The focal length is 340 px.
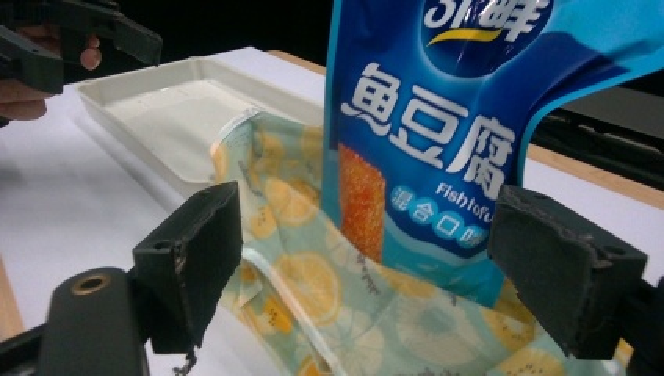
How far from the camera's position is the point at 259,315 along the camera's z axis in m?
0.231

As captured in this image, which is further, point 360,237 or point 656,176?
point 656,176

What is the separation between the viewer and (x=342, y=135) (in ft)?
0.782

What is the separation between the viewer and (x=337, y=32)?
216 millimetres

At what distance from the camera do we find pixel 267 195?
242mm

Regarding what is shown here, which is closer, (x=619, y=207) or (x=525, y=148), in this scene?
(x=525, y=148)

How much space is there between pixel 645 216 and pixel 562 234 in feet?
1.304

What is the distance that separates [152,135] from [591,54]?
45.1 cm

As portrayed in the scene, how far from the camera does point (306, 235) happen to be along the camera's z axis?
229 millimetres

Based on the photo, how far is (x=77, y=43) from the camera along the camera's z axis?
0.887 ft

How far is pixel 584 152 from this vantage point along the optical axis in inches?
66.36

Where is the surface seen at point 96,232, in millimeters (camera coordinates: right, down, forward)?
(-211, 39, 304)

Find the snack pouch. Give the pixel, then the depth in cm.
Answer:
(439,133), 18.6 cm

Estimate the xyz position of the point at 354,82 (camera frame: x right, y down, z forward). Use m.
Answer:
(0.016, -0.069, 0.220)

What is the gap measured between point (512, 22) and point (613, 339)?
0.146 m

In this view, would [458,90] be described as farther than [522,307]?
No

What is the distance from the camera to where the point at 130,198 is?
343 mm

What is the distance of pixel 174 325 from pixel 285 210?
0.170m

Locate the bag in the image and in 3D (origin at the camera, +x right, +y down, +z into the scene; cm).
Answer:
[329, 289], at (-0.1, 6.3, 21.4)
